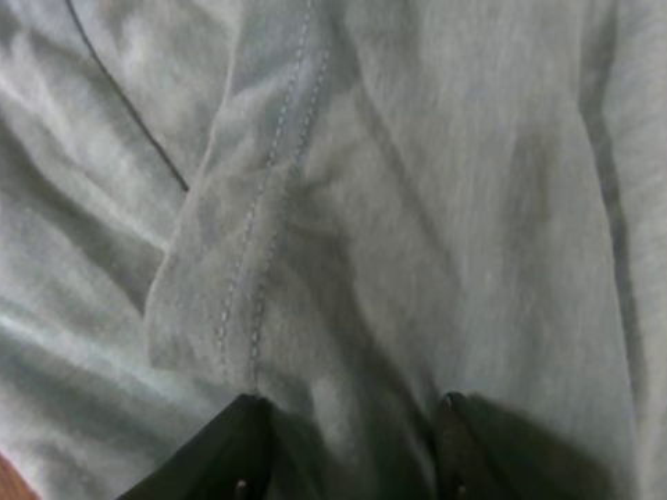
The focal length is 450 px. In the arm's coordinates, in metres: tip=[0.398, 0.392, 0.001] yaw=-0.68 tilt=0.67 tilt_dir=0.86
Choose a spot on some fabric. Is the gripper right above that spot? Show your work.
Fabric: pixel (349, 207)
Spot straight below the gripper: (349, 413)
Gap right in the picture ≈ -0.001 m
Gap up in the picture ≈ 0.046 m
Picture right, in the arm's axes = (cos(yaw), sin(yaw)) = (cos(-0.68), sin(-0.68)) = (0.778, -0.629)
Picture up, in the arm's axes = (-sin(yaw), cos(yaw)) = (0.629, 0.778)
Move = gap right × picture right + gap up × picture up = -0.001 × (0.778, -0.629) + 0.046 × (0.629, 0.778) = (0.028, 0.036) m
Target = tip + move = (0.398, 0.392) + (0.028, 0.036) = (0.426, 0.428) m
Distance to move = √(0.028² + 0.036²) = 0.046 m
Lined up (within 0.02 m)? 0.046 ≥ 0.02, so no
